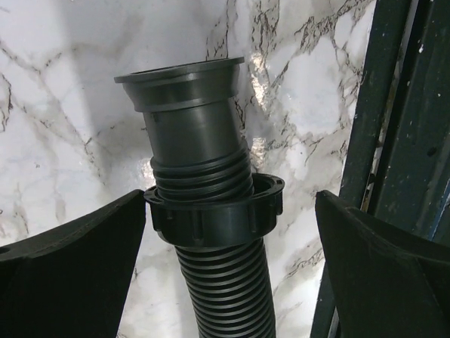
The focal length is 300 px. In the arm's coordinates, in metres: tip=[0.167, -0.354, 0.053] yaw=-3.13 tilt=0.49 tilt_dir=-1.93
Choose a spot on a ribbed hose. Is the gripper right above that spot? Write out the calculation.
Ribbed hose: at (227, 277)
Spot straight below the gripper: (231, 197)
Error right in the picture ≈ -0.006 m
Error up in the picture ≈ -0.029 m
Picture right, in the arm's axes = (cos(yaw), sin(yaw)) = (cos(-3.13), sin(-3.13)) = (-1.000, -0.012)
Picture up, in the arm's axes = (-sin(yaw), cos(yaw)) = (0.012, -1.000)
Move = error right × picture right + error up × picture up = -0.006 × (-1.000, -0.012) + (-0.029) × (0.012, -1.000) = (0.006, 0.029) m
New position = tip + move = (0.167, -0.354) + (0.006, 0.029) = (0.173, -0.325) m
Distance to move = √(0.006² + 0.029²) = 0.030 m
Lined up (within 0.02 m)? 0.030 ≥ 0.02, so no
